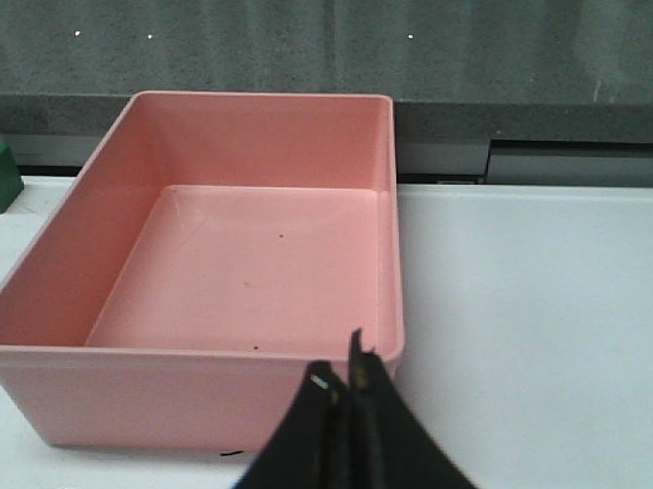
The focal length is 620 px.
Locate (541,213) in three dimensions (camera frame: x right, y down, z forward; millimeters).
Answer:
(208, -30, 597)

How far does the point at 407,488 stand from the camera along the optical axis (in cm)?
7.3

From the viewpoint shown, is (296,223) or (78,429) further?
(296,223)

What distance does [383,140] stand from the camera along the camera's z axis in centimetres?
56.0

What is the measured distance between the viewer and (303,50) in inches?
26.94

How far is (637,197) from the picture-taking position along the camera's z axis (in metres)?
0.61

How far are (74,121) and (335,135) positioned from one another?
10.15 inches

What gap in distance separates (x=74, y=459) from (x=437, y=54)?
1.703 ft

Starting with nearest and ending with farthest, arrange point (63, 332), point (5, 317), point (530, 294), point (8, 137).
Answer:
point (5, 317) → point (63, 332) → point (530, 294) → point (8, 137)

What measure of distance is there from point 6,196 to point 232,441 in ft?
1.25

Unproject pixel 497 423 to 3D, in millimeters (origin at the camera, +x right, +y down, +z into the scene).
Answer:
(114, 119, 414)

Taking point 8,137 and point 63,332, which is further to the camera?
point 8,137

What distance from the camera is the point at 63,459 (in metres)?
0.40

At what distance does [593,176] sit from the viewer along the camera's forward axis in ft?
2.08

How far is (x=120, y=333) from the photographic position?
0.47 metres

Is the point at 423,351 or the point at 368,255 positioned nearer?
the point at 423,351

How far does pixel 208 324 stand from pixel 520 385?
0.23 metres

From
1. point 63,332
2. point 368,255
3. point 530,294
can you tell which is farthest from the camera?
point 368,255

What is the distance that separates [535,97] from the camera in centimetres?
58.6

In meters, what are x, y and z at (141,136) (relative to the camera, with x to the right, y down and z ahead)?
(-0.172, -0.101, 0.578)

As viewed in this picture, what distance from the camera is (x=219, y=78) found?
2.051 ft

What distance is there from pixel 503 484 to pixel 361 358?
31.4cm

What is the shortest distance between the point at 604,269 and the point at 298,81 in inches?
13.27
